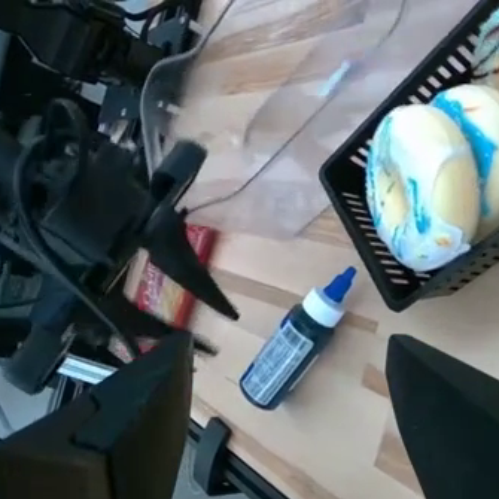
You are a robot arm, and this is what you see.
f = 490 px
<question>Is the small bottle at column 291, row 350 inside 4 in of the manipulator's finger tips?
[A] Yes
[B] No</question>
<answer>[B] No</answer>
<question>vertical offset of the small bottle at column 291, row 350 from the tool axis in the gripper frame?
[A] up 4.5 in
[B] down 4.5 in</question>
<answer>[B] down 4.5 in</answer>
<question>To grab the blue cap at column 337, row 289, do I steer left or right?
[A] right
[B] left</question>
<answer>[A] right</answer>
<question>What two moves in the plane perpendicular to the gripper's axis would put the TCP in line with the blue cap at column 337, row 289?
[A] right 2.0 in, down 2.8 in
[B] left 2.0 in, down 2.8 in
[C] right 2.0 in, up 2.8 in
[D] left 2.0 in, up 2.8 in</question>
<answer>[A] right 2.0 in, down 2.8 in</answer>
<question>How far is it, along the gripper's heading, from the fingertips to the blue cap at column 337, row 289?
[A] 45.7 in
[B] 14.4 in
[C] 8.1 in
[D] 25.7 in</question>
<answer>[C] 8.1 in</answer>
